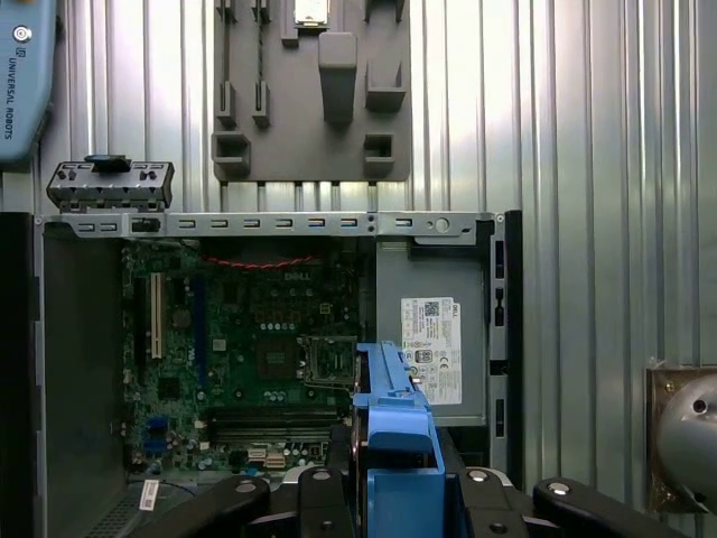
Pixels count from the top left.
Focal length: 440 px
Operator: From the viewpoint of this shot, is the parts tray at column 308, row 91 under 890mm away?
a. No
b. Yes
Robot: b
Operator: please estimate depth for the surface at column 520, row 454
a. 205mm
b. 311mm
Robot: b
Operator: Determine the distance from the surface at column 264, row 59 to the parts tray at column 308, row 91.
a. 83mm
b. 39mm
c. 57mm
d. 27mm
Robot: c
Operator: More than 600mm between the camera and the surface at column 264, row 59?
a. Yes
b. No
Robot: b
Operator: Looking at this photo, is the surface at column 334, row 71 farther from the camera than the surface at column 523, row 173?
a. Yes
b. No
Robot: b
